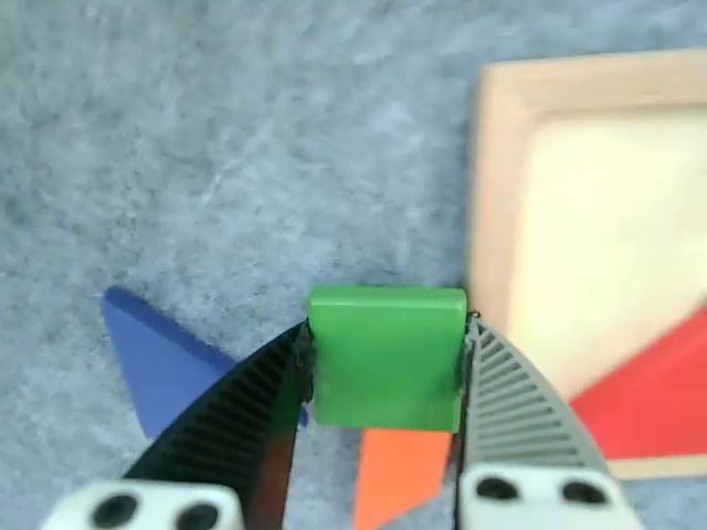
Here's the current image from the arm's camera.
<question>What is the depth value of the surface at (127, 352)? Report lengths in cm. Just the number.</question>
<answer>12.7</answer>
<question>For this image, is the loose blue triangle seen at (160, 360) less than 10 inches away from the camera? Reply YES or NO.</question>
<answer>YES</answer>
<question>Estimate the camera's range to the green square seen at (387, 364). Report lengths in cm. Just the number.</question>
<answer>12.2</answer>
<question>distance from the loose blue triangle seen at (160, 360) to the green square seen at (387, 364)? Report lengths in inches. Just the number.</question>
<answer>2.2</answer>
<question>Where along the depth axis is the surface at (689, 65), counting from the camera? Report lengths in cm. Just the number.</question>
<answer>9.8</answer>
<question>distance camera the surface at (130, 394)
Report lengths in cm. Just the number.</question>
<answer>13.4</answer>
